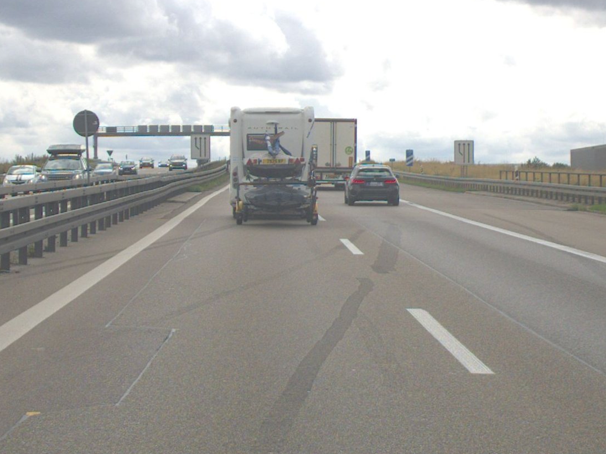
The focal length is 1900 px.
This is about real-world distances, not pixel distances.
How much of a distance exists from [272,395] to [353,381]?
0.95 meters

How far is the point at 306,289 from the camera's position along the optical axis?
22.2 metres

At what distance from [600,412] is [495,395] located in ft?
3.13

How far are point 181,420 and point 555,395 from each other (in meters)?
2.77

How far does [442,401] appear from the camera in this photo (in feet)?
39.3

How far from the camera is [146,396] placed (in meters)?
12.2

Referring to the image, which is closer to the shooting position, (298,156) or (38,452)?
(38,452)

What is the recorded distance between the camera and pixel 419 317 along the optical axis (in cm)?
1834

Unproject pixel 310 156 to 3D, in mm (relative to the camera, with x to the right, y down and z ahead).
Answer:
(173, -1529, 41547)

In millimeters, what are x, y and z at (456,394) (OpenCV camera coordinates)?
(986, 1068, 12240)

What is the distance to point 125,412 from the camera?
11.3 meters

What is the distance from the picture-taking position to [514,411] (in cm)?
1163

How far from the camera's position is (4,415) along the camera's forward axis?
11.3m

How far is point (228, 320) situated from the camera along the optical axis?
17831mm

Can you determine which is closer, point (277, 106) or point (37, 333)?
point (37, 333)

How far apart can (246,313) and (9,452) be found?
877 cm

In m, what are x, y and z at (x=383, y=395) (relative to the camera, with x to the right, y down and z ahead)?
(0.52, 1.08, 12.31)

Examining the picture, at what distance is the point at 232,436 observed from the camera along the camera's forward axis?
10.4 m

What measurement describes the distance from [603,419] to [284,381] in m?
2.64

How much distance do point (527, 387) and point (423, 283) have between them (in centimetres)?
1039

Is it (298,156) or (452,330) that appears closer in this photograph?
(452,330)

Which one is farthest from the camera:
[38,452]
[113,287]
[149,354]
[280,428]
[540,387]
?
[113,287]

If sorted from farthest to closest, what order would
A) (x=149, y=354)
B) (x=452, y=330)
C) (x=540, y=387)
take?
(x=452, y=330), (x=149, y=354), (x=540, y=387)
